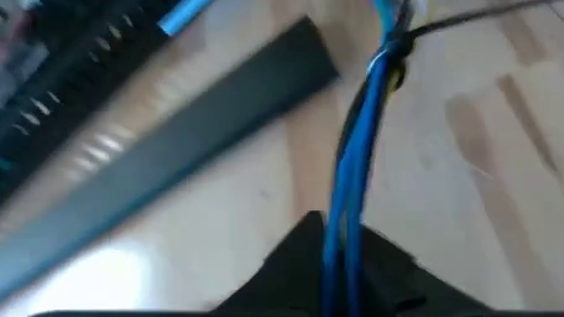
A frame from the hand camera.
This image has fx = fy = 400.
Point column 466, row 121 vs point column 193, row 167, which is nearer the lens?
=> point column 466, row 121
Point column 534, row 249 vs point column 440, row 115, which is nearer the lens?
=> point column 534, row 249
Point column 443, row 63 vs point column 523, row 133, which is nearer the lens?
=> point column 523, row 133
Give me the range from the camera to point column 85, row 183. Give it in centimeters.
=> 27.8 cm
Taking depth into account, what's the distance between point column 440, row 115 and point column 85, row 183 (centimeters)?
=> 23.4 cm
How far is point column 466, row 121 from point column 534, row 249 (centimeters)?
=> 5.4 cm
